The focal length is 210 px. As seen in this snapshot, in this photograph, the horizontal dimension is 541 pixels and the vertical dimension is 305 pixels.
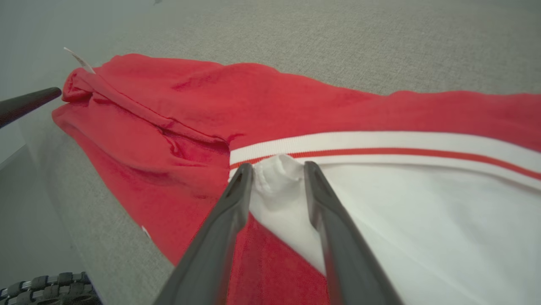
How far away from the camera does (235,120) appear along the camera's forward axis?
6.22 inches

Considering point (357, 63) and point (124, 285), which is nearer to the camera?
point (124, 285)

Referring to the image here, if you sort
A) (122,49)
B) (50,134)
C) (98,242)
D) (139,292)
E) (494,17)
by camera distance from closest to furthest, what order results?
(139,292) < (98,242) < (494,17) < (50,134) < (122,49)

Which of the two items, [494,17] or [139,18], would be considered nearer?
[494,17]

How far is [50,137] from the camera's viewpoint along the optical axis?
241 mm

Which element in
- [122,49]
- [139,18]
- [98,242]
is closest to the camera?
[98,242]

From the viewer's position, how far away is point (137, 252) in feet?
0.46

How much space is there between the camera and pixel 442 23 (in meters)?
0.20

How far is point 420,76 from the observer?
16.1cm

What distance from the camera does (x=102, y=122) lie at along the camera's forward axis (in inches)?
7.91

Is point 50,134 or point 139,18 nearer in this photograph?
point 50,134

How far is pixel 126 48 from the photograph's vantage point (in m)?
0.31

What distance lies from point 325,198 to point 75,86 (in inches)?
12.12

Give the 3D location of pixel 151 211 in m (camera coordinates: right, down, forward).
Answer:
(-0.085, 0.043, 0.149)

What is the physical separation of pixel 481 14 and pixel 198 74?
301 millimetres

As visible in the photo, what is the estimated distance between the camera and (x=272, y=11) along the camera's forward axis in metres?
0.28

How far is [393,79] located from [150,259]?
0.22 m

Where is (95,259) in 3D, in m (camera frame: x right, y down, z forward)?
(-0.128, 0.078, 0.148)

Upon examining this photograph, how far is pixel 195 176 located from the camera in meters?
0.14

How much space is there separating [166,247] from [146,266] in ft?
0.06

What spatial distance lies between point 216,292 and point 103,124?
0.709ft

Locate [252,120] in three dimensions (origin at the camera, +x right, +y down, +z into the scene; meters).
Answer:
(-0.013, -0.023, 0.154)

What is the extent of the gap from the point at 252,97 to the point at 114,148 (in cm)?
12.5
